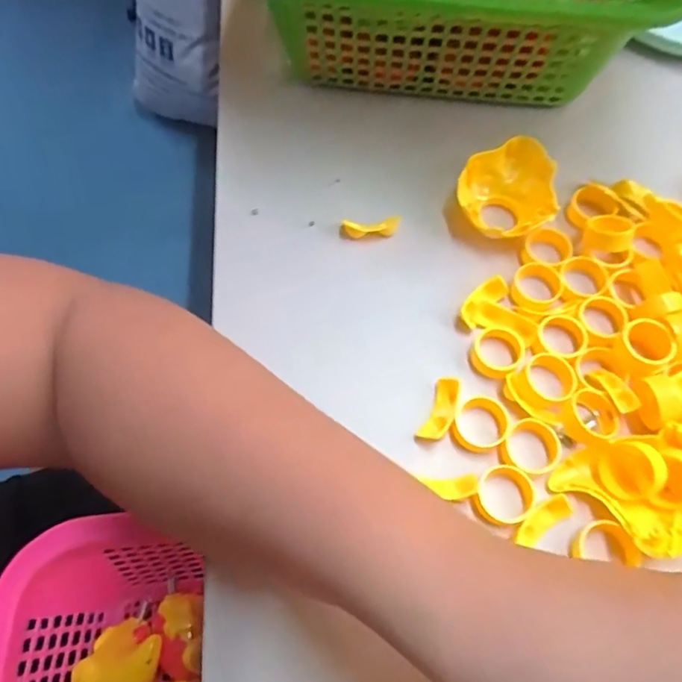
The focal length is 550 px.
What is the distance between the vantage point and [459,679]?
134mm

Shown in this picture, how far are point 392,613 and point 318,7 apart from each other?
0.977 ft

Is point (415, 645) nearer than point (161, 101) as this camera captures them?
Yes

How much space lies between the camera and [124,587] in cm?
36.1

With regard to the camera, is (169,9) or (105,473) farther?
(169,9)

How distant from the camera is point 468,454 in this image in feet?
0.858

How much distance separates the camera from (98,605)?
354 mm

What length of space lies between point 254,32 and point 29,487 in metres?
0.394

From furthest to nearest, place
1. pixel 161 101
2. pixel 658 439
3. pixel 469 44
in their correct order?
1. pixel 161 101
2. pixel 469 44
3. pixel 658 439

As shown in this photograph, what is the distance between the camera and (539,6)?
274 mm

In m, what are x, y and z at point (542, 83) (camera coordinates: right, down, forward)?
(0.125, -0.160, 0.339)

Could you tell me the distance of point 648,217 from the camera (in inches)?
12.48

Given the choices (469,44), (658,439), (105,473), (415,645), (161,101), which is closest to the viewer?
(415,645)

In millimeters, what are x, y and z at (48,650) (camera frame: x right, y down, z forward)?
(-167, 176, 311)

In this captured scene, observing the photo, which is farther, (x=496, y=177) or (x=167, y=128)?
(x=167, y=128)

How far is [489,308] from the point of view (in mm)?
290

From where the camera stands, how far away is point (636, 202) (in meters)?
0.325

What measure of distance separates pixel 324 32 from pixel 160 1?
949 mm

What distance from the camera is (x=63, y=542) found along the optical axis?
0.997 ft

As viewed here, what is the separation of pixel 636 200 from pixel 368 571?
0.935 ft

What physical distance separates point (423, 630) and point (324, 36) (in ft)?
1.025

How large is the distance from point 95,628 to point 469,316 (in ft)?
1.006

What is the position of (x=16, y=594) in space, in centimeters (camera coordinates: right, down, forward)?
(-17.3, 13.5, 29.0)
